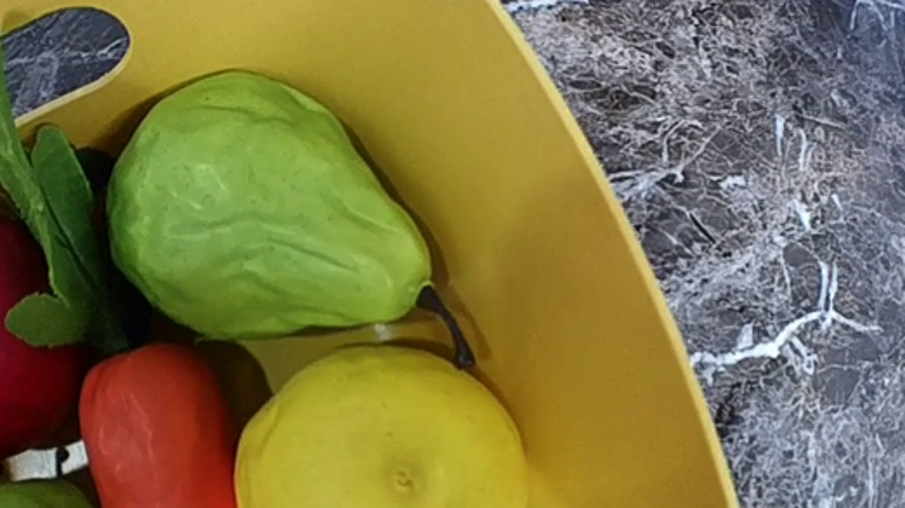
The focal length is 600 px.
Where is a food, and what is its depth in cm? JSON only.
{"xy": [382, 467], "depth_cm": 12.4}
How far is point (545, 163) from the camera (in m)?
0.09
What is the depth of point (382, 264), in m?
0.13
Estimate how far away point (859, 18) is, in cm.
25.8
